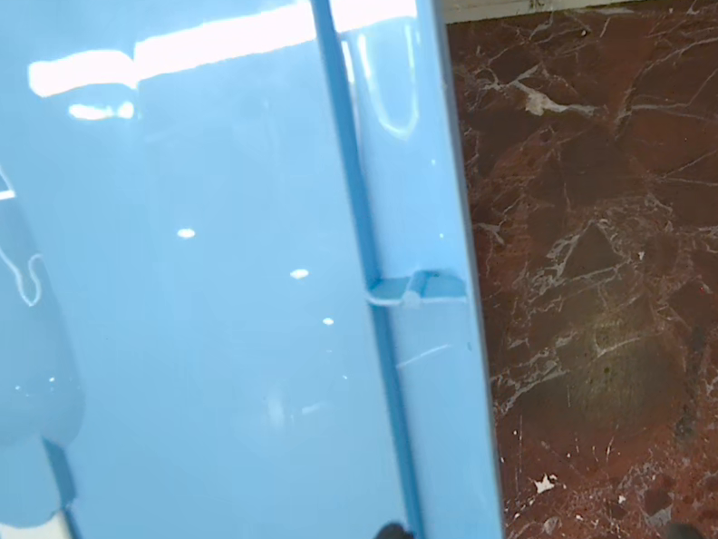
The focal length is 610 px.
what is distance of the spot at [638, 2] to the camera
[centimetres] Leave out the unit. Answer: 50
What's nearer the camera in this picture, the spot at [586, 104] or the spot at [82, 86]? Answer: spot at [82, 86]
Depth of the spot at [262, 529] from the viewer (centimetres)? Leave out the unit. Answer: 17
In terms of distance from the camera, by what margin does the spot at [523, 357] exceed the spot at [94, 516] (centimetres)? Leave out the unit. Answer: 26
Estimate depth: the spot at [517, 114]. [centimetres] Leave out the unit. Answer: 52
